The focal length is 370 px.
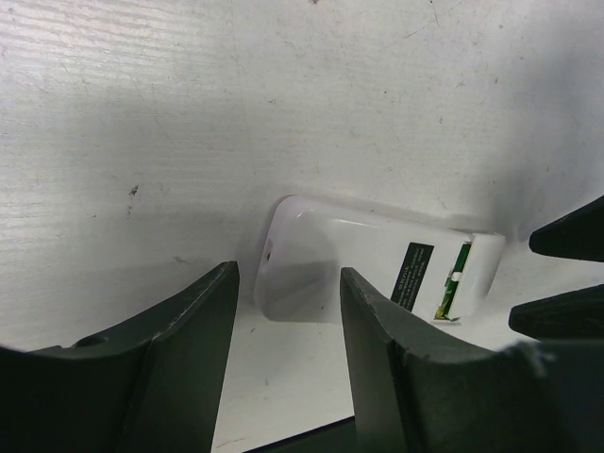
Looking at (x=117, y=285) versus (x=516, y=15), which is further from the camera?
(x=516, y=15)

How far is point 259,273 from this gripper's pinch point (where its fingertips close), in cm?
1.4

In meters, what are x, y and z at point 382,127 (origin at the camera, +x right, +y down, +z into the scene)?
(0.038, -0.047, 0.169)

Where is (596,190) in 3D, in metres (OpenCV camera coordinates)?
(0.210, -0.029, 0.259)

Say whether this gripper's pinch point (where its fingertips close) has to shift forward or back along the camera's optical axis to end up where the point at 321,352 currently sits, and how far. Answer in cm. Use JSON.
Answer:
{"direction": "forward", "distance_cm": 4.6}

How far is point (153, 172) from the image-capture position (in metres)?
0.13

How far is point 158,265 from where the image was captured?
144 mm

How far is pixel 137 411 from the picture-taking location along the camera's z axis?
6.3 centimetres

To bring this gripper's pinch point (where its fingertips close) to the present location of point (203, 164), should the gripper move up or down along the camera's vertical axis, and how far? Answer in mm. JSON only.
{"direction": "up", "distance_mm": 42}

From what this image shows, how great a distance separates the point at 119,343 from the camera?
0.236ft

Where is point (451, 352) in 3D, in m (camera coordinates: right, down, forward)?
(0.027, 0.022, 0.067)

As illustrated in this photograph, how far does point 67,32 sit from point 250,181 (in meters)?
0.07

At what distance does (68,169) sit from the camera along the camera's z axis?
12.2 centimetres

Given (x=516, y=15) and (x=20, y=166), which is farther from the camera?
(x=516, y=15)

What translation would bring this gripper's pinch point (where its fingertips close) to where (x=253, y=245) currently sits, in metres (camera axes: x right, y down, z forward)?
(-0.015, -0.011, 0.010)

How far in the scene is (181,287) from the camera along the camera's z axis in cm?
15.1

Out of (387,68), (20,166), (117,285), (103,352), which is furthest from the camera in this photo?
(387,68)

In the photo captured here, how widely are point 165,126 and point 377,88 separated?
0.296ft

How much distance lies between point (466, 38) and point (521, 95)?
52 mm

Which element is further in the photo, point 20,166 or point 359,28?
point 359,28

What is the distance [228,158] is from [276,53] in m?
0.04

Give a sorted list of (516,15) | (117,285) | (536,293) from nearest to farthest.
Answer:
(117,285), (516,15), (536,293)

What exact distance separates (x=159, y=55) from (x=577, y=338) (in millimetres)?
209

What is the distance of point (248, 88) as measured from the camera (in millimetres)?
138

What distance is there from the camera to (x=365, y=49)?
0.15m

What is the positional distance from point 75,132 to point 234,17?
67mm

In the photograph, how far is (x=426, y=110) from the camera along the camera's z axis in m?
0.18
